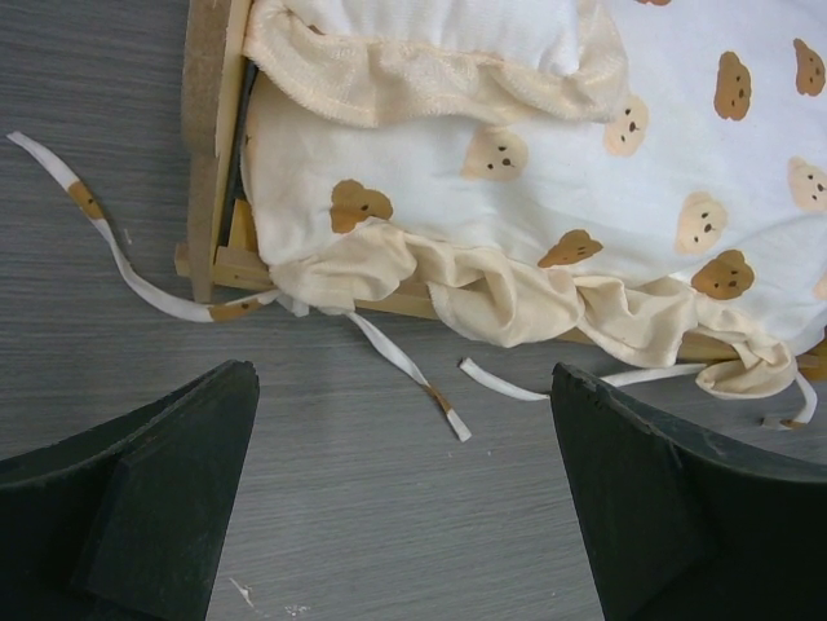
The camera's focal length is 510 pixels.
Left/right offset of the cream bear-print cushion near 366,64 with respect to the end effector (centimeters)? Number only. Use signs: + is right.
-1.6
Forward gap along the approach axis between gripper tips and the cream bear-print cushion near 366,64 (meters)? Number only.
0.141
